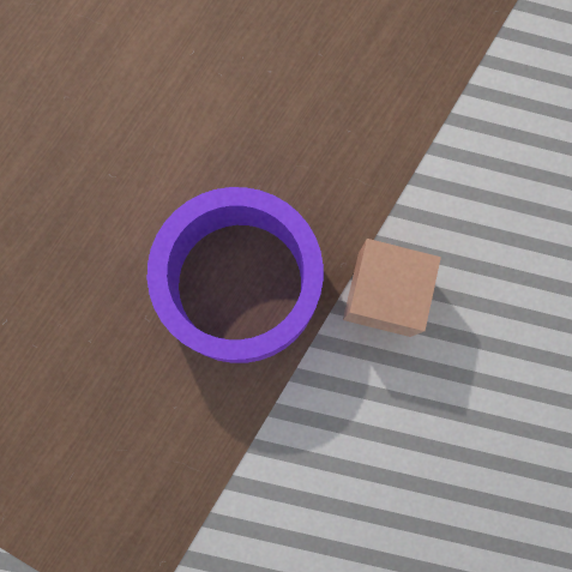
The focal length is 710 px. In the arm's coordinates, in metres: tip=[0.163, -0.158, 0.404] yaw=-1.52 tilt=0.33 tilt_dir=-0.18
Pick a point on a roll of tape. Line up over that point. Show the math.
Roll of tape: at (211, 220)
Where the gripper would land: (291, 412)
Offset right in the image ≈ -0.049 m
Offset up in the image ≈ 0.113 m
Image right, in the arm's axes = (cos(yaw), sin(yaw)) = (cos(-1.52), sin(-1.52)) = (0.051, -0.999)
Image up, in the arm's axes = (-sin(yaw), cos(yaw)) = (0.999, 0.051)
Move = offset right · image right + offset up · image up = -0.049 · (0.051, -0.999) + 0.113 · (0.999, 0.051) = (0.110, 0.055) m
Goal = tip + move = (0.163, -0.158) + (0.110, 0.055) = (0.273, -0.103) m
Length of the move = √(0.110² + 0.055²) = 0.123 m
Already lined up (within 0.02 m)? 0.123 ≥ 0.02, so no
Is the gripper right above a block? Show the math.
Block: at (392, 288)
Where the gripper would land: (291, 412)
Offset right in the image ≈ 0.056 m
Offset up in the image ≈ 0.070 m
Image right, in the arm's axes = (cos(yaw), sin(yaw)) = (cos(-1.52), sin(-1.52)) = (0.051, -0.999)
Image up, in the arm's axes = (-sin(yaw), cos(yaw)) = (0.999, 0.051)
Move = offset right · image right + offset up · image up = 0.056 · (0.051, -0.999) + 0.070 · (0.999, 0.051) = (0.073, -0.052) m
Goal = tip + move = (0.163, -0.158) + (0.073, -0.052) = (0.236, -0.210) m
Length of the move = √(0.073² + (-0.052)²) = 0.090 m
Lined up (within 0.02 m)? 0.090 ≥ 0.02, so no
